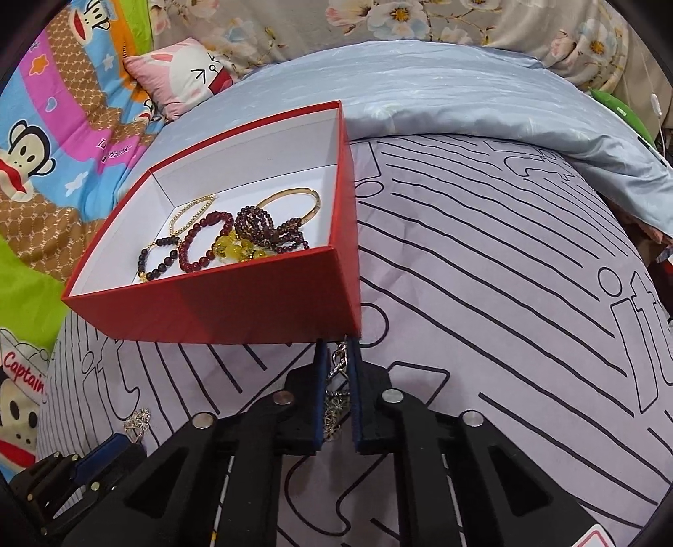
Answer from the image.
Question: Does the red box near (269,306) sit beyond the 0.071 meters mark from the camera?
Answer: yes

Question: depth of the point at (447,87)
Answer: approx. 0.273 meters

Question: From where this photo was taken, how far away is the point at (239,223)?
Answer: approx. 0.173 meters

